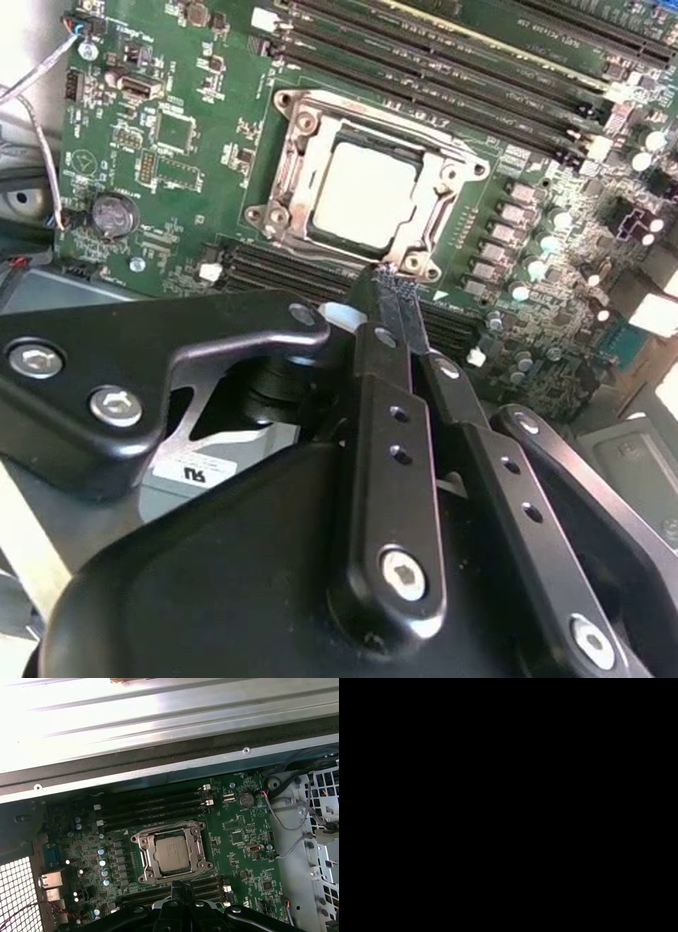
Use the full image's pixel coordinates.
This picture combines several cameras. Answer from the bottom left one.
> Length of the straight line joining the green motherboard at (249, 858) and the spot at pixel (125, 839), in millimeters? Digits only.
171
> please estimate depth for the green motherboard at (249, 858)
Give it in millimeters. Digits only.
288
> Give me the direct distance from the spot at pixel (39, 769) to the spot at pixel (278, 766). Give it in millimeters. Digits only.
269
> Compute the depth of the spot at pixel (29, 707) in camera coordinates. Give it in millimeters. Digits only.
291
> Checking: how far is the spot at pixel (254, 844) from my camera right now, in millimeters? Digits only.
286
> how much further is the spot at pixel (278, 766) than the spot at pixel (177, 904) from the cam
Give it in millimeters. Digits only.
168
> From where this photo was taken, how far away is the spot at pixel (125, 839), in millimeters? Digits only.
280
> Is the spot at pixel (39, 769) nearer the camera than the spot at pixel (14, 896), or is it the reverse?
spot at pixel (39, 769)
